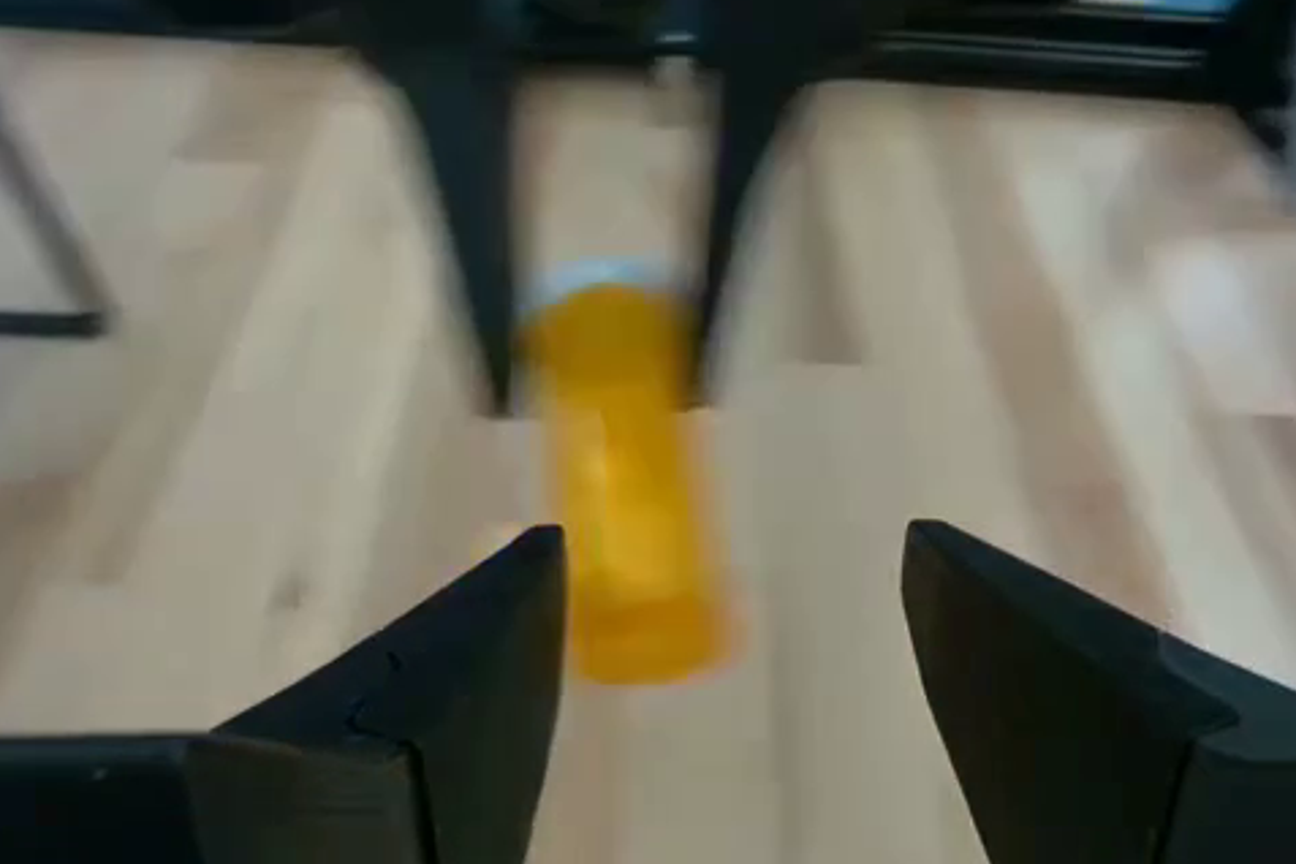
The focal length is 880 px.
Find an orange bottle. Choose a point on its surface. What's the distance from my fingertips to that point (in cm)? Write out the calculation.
Where the fingertips would meet: pixel (734, 564), depth ≈ 11.0 cm
Orange bottle: pixel (604, 335), depth ≈ 13.0 cm
Forward = object depth - fingertip depth = 13.0 - 11.0 = 2.0 cm
Right of the fingertips ≈ -1.7 cm
Down from the fingertips ≈ -3.0 cm
Distance = sqrt(forward^2 + right^2 + down^2) = sqrt(2.0^2 + (-1.7)^2 + (-3.0)^2) = 4.0 cm
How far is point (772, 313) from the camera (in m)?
0.36
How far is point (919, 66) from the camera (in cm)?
47.5
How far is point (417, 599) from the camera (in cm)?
26.6
